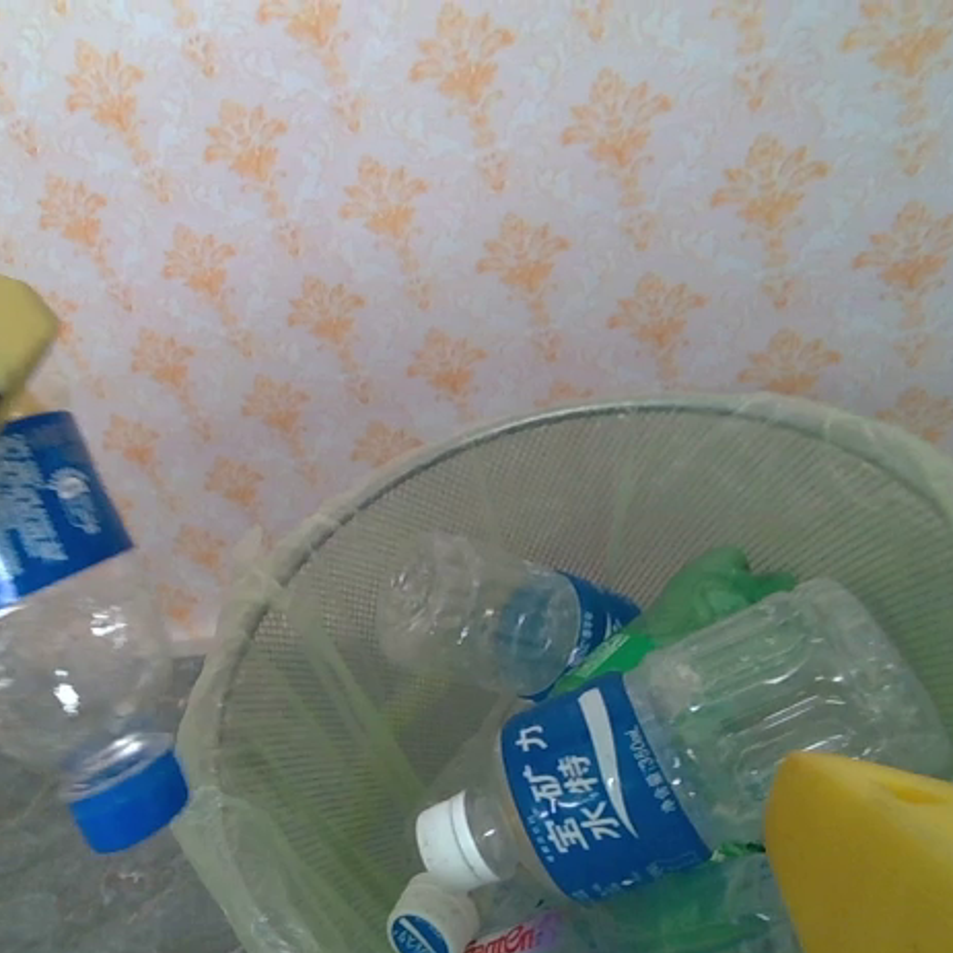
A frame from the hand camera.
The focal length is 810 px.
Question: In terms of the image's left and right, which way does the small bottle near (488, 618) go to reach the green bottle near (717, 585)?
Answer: right

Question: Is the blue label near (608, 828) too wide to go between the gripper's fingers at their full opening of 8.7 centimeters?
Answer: no

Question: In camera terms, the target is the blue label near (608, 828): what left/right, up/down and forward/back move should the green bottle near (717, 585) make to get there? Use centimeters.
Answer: left 7.6 centimeters, then down 6.0 centimeters, then back 9.9 centimeters

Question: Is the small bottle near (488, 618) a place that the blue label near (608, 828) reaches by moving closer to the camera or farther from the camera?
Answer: farther

